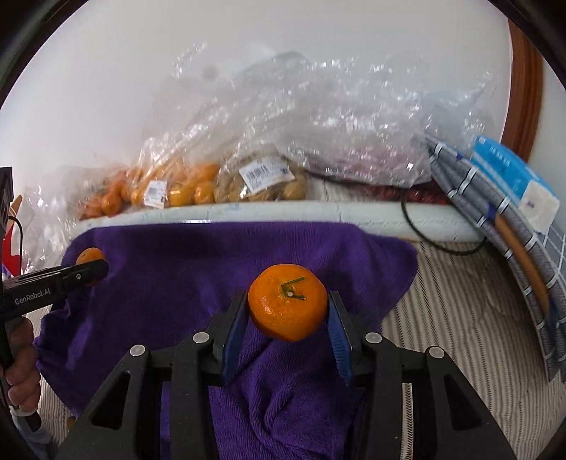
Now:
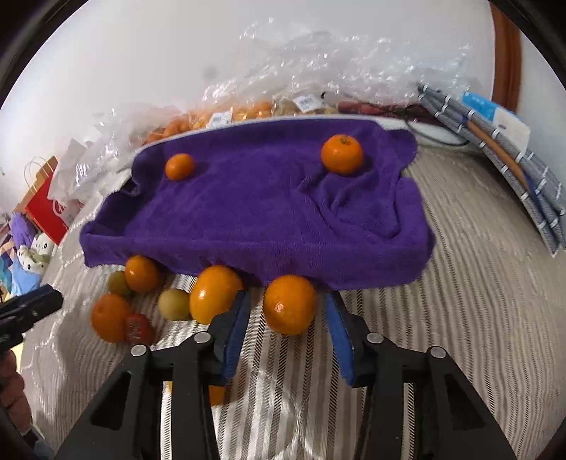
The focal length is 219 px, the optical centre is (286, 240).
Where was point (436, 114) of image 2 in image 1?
[450, 193]
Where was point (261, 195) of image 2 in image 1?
hidden
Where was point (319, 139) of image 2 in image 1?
[268, 258]
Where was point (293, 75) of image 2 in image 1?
[249, 120]
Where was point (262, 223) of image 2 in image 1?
hidden
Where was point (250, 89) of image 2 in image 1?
[192, 144]
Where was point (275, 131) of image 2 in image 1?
[207, 239]
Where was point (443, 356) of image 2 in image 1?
on the gripper
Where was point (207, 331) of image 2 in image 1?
on the gripper
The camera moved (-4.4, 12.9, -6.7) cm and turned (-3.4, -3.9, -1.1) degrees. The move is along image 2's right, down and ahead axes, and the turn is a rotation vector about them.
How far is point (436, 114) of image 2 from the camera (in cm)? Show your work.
Match in image 1: (450, 193)
Lens distortion: too large to triangulate
Depth by eye ≈ 22.2 cm
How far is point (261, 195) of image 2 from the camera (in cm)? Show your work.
Match in image 1: hidden, so can't triangulate
Depth by eye ≈ 20.7 cm
